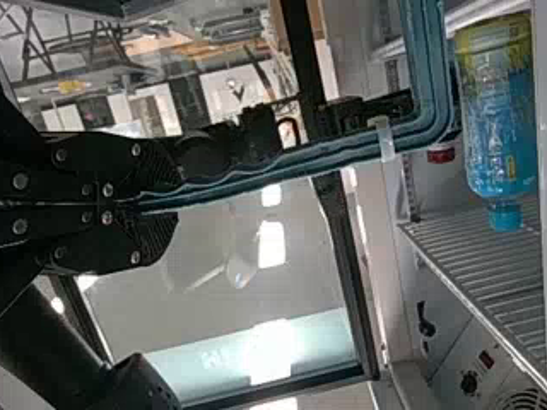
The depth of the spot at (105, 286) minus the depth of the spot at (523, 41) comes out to forty-four centimetres.
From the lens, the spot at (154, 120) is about sixty-nine centimetres away.
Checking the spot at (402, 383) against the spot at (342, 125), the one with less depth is the spot at (342, 125).
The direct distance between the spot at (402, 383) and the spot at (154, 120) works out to sixty-eight centimetres.
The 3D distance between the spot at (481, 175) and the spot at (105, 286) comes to sixty-eight centimetres.
